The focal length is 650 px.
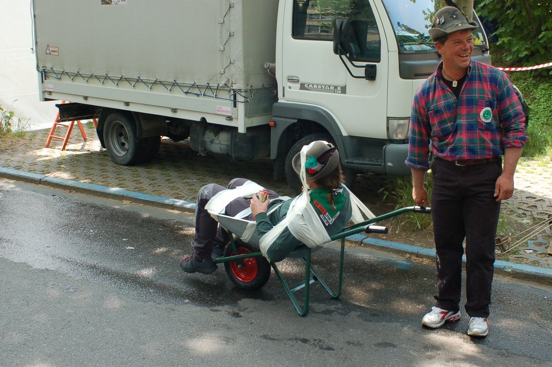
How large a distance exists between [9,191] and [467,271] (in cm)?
655

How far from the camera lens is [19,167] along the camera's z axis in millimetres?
9756

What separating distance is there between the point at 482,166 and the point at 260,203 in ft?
4.93

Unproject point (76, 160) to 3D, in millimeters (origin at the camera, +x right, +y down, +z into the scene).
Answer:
(-3060, -350, 10185)

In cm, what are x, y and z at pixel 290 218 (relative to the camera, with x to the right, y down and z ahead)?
(10, 23, 426)

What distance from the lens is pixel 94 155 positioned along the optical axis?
10580 millimetres

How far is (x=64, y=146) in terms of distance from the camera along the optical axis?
11.1m

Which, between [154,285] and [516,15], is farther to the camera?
[516,15]

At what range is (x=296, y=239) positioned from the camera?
14.1ft

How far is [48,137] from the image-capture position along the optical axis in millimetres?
12076

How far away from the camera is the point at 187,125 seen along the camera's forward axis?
904 centimetres

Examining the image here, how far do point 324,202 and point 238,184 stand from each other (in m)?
0.92

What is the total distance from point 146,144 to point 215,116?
2090 mm

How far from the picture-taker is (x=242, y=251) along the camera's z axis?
5055 millimetres

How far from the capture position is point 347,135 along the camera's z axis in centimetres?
685

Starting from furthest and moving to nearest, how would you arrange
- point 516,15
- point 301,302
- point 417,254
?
point 516,15 > point 417,254 > point 301,302

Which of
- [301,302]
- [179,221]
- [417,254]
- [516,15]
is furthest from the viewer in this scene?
[516,15]

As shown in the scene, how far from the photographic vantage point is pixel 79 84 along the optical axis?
31.2 feet

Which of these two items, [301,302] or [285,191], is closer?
[301,302]

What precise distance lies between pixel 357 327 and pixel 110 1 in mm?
6160

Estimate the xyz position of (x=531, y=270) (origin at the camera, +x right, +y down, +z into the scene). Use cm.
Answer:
(212, 72, 522)

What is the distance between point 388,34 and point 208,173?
3684mm

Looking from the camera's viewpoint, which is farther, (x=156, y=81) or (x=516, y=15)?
(x=516, y=15)
